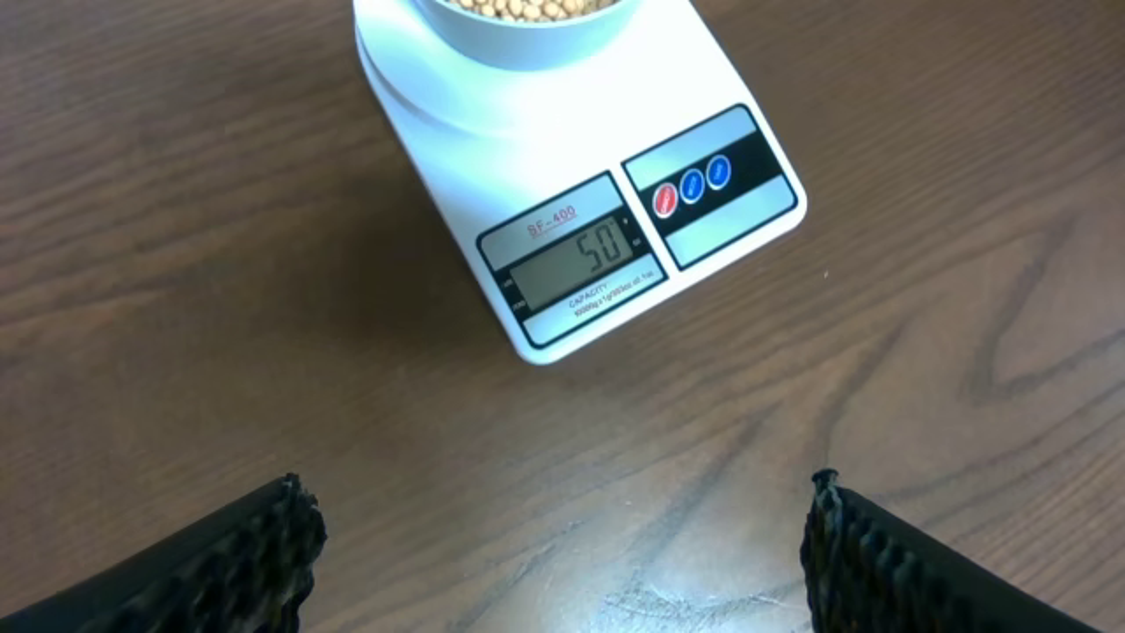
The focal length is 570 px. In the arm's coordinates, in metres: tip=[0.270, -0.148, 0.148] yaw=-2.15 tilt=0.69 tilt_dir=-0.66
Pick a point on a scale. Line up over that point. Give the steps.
Scale: pixel (603, 166)
Going straight down, the gripper lands at: (537, 476)
Gap right in the picture ≈ 0.026 m
Gap up in the picture ≈ 0.133 m
Picture right, in the arm's axes = (cos(yaw), sin(yaw)) = (cos(-2.15), sin(-2.15)) = (-0.547, -0.837)
Picture up, in the arm's axes = (-sin(yaw), cos(yaw)) = (0.837, -0.547)
Move = gap right × picture right + gap up × picture up = 0.026 × (-0.547, -0.837) + 0.133 × (0.837, -0.547) = (0.097, -0.095) m
New position = tip + move = (0.270, -0.148) + (0.097, -0.095) = (0.367, -0.243) m
Length of the move = √(0.097² + (-0.095)²) = 0.136 m
Lined up to begin with (within 0.02 m)? 0.136 ≥ 0.02, so no
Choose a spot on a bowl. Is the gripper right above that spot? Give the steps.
Bowl: pixel (505, 44)
Going straight down, the gripper lands at: (537, 476)
Gap right in the picture ≈ -0.017 m
Gap up in the picture ≈ 0.154 m
Picture right, in the arm's axes = (cos(yaw), sin(yaw)) = (cos(-2.15), sin(-2.15)) = (-0.547, -0.837)
Picture up, in the arm's axes = (-sin(yaw), cos(yaw)) = (0.837, -0.547)
Move = gap right × picture right + gap up × picture up = -0.017 × (-0.547, -0.837) + 0.154 × (0.837, -0.547) = (0.138, -0.070) m
New position = tip + move = (0.270, -0.148) + (0.138, -0.070) = (0.408, -0.218) m
Length of the move = √(0.138² + (-0.070)²) = 0.155 m
Lined up (within 0.02 m)? 0.155 ≥ 0.02, so no
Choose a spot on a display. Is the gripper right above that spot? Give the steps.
Display: pixel (595, 248)
Going straight down, the gripper lands at: (537, 476)
Gap right in the picture ≈ 0.022 m
Gap up in the picture ≈ 0.096 m
Picture right, in the arm's axes = (cos(yaw), sin(yaw)) = (cos(-2.15), sin(-2.15)) = (-0.547, -0.837)
Picture up, in the arm's axes = (-sin(yaw), cos(yaw)) = (0.837, -0.547)
Move = gap right × picture right + gap up × picture up = 0.022 × (-0.547, -0.837) + 0.096 × (0.837, -0.547) = (0.068, -0.071) m
New position = tip + move = (0.270, -0.148) + (0.068, -0.071) = (0.338, -0.219) m
Length of the move = √(0.068² + (-0.071)²) = 0.098 m
Lined up (within 0.02 m)? 0.098 ≥ 0.02, so no
